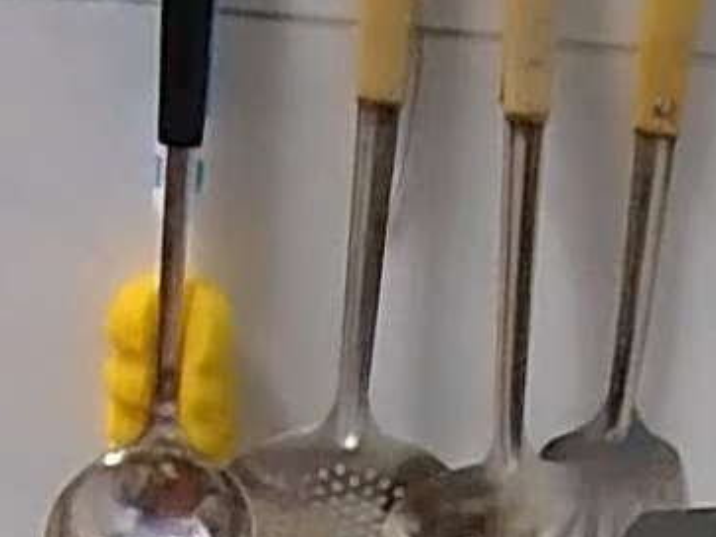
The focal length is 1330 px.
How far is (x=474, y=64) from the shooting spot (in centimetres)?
61.0

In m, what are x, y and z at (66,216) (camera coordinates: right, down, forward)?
(-0.127, -0.023, 0.589)

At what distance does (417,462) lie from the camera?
57.6 cm

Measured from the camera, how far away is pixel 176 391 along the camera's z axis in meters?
0.597

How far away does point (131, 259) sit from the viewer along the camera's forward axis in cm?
58.5

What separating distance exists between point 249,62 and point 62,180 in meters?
0.096

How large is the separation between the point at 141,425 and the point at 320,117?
15.6 cm

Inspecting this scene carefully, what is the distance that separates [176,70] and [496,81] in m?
0.150

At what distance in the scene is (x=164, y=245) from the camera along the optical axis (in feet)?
1.891

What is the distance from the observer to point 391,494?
1.920 ft

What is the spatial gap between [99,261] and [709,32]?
0.284 metres

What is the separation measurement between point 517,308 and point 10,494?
10.55 inches

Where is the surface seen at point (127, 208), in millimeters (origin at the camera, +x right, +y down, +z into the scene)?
(-99, -26, 578)

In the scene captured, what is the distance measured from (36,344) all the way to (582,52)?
0.282 meters

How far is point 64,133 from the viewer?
0.575 metres

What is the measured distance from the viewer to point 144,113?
565mm

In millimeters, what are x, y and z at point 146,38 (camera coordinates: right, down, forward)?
(-88, -96, 560)

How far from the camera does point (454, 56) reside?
621mm
